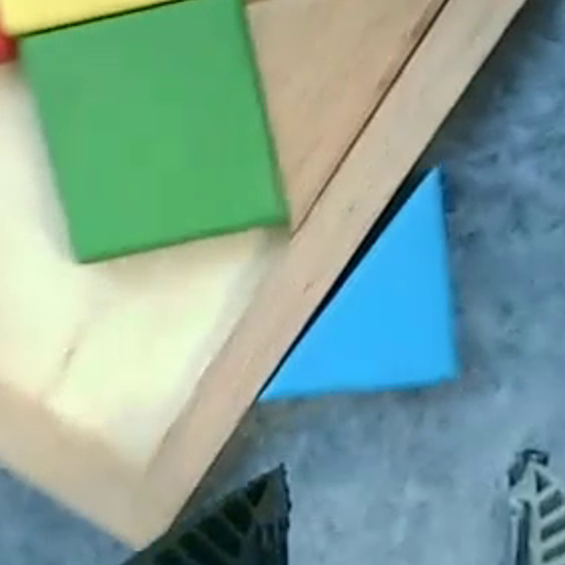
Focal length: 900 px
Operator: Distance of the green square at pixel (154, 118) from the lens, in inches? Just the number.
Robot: 5.7
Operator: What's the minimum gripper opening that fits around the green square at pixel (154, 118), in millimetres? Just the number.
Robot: 37
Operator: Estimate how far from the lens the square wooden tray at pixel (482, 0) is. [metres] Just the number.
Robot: 0.137
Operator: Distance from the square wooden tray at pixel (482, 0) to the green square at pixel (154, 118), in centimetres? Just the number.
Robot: 5.4
